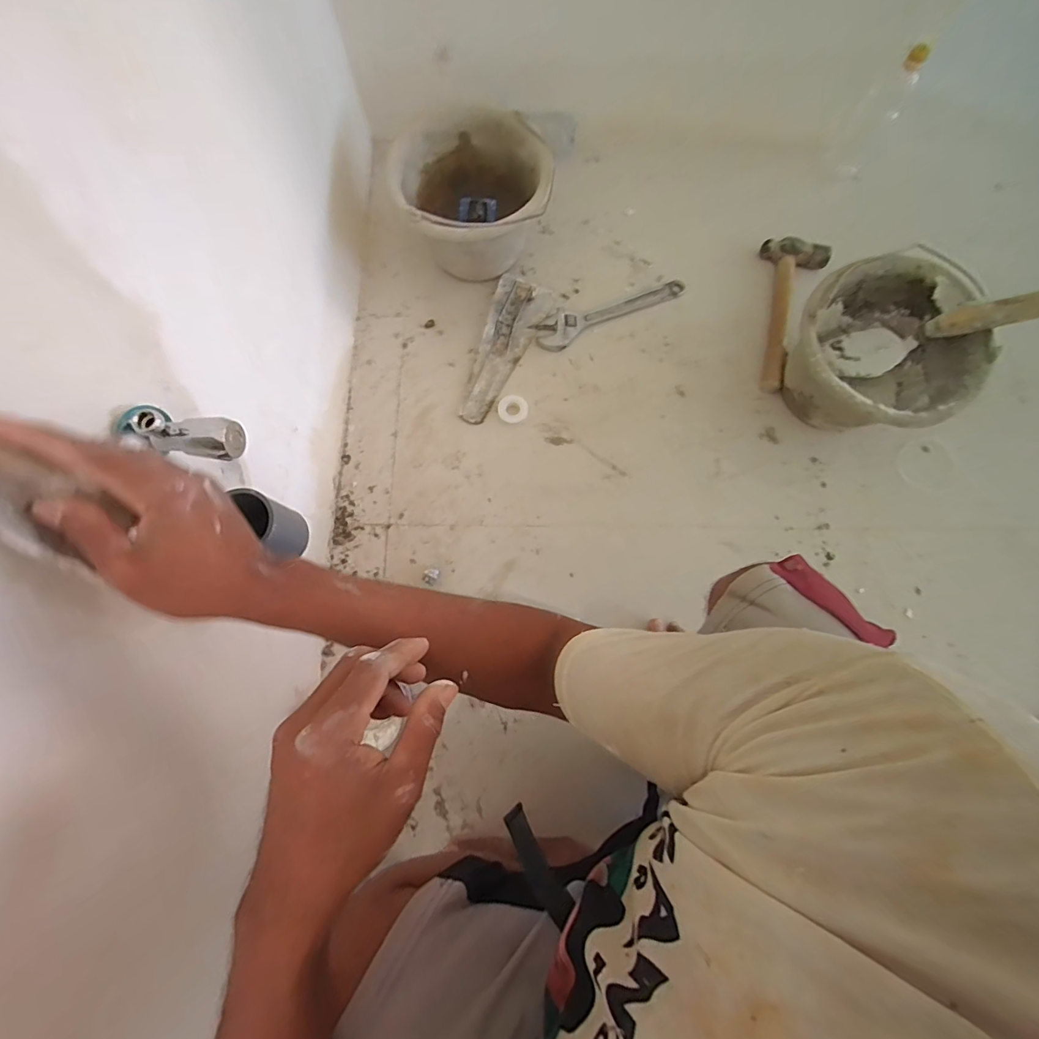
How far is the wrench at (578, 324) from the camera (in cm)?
83.0
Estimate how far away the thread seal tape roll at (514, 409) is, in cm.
78.3
